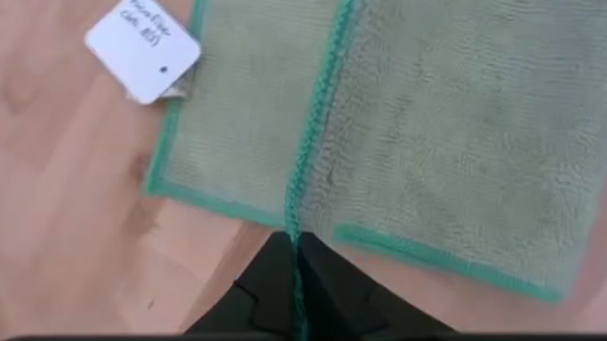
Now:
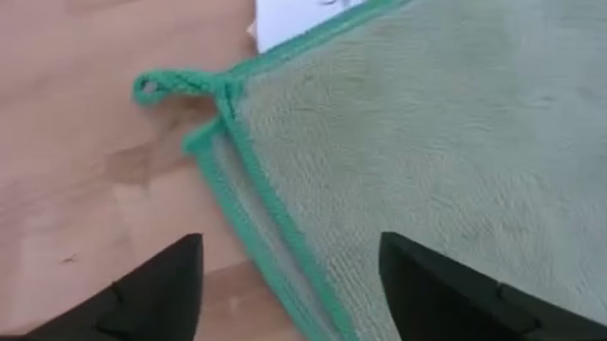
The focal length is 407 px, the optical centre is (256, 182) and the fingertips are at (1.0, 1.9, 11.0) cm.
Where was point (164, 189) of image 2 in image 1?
[167, 218]
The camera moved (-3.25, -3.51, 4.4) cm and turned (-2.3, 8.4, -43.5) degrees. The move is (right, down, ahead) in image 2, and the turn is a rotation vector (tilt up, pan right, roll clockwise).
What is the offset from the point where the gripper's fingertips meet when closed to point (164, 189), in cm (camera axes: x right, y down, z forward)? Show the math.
Match in image 1: (167, 218)
Lens distortion: small
With the camera's turn undone = (167, 218) rotated by (2.3, -8.4, 43.5) degrees = (113, 108)
Disparity in y = 108 - 189 = -81 px
Pixels from centre = 108 - 182 = -74 px
Depth = (focal length * move down - pixels from centre * move ahead) / disparity = (407 * (-3.51) - (-74) * 4.4) / (-81) = (-1428.57 - (-325.6)) / (-81) = -1102.97 / (-81) = 13.6 cm
Right of the camera = (x - centre x) * depth / focal length = (164 - 256) * 13.6 / 407 = -3.1 cm
Down from the camera = (y - centre y) * depth / focal length = (189 - 182) * 13.6 / 407 = 0.2 cm
Offset = (right, down, depth) - fingertips = (-3.1, 0.2, 13.6) - (1.0, 1.9, 11.0) = (-4.1, -1.7, 2.6) cm
Would closing now pinch that exact spot? no
